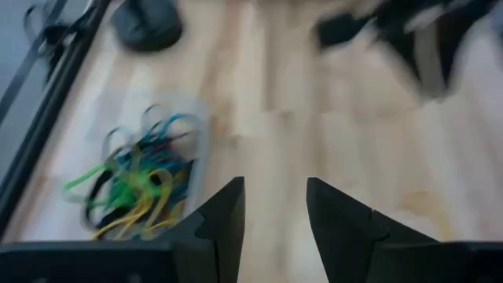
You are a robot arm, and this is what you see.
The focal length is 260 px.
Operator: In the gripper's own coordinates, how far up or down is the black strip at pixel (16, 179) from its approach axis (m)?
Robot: down by 0.102
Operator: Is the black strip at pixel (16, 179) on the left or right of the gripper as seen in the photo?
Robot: left
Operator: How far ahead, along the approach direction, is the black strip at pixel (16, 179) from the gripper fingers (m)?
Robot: 0.198
